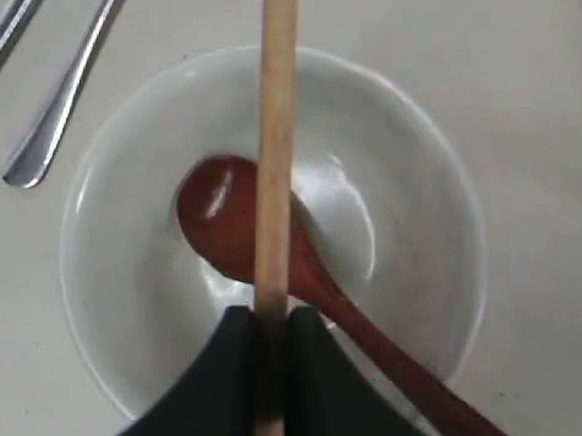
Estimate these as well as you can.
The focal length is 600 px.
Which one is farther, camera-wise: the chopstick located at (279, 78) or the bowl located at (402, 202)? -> bowl
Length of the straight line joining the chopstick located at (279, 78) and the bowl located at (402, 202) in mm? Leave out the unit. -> 101
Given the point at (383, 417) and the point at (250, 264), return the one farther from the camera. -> point at (250, 264)
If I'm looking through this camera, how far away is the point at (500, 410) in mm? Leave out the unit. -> 217
